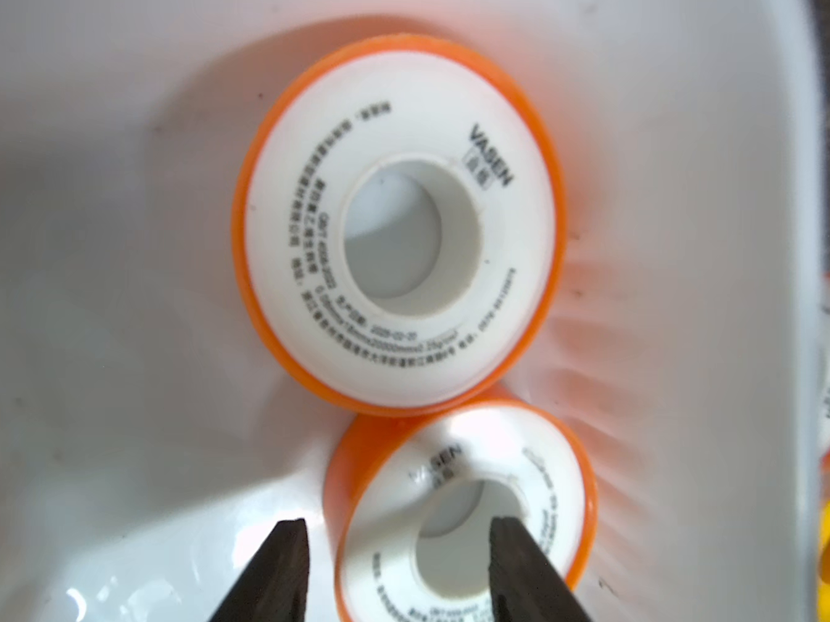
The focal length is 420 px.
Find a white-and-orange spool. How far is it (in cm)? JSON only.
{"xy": [403, 107], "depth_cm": 8.0}
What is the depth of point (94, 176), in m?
0.089
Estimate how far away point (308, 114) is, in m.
0.075
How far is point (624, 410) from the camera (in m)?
0.102
